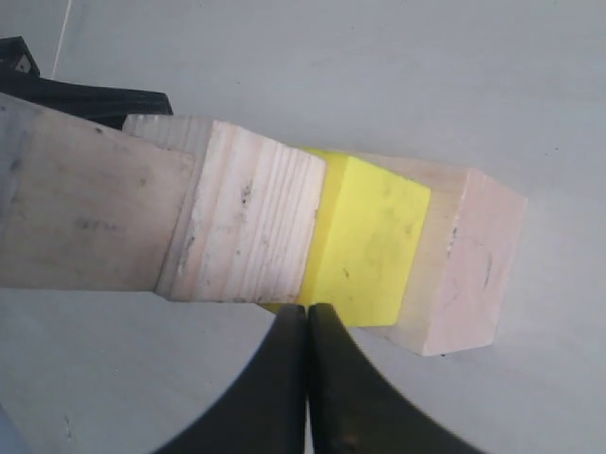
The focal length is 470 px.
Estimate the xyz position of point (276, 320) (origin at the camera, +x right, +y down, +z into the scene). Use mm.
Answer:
(-6, 21, 107)

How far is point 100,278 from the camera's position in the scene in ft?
0.36

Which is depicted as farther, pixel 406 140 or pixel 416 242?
pixel 406 140

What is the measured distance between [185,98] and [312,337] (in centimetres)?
41.0

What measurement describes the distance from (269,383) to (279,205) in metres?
0.07

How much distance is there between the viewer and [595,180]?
0.22 m

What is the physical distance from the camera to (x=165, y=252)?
121 millimetres

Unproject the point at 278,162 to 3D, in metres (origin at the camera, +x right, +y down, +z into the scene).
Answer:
(-0.007, -0.019, 0.138)

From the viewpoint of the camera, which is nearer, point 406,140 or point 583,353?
point 583,353

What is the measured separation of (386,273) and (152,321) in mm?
334

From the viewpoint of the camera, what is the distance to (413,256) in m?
0.19

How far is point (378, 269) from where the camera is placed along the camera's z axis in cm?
17.6

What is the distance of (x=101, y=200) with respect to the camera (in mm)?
106

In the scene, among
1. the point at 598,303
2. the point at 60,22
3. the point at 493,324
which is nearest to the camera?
the point at 598,303

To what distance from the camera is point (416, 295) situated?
191 mm

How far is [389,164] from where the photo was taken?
0.688 ft

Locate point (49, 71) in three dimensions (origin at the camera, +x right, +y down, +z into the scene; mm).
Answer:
(-384, -236, 705)

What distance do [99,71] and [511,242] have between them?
1.822ft

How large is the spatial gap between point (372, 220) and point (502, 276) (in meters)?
0.11

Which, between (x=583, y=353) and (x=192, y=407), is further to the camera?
(x=192, y=407)

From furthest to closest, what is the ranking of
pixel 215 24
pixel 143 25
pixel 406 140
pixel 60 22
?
pixel 60 22, pixel 143 25, pixel 215 24, pixel 406 140

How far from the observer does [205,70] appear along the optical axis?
44.4 centimetres

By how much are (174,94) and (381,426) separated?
0.46 m
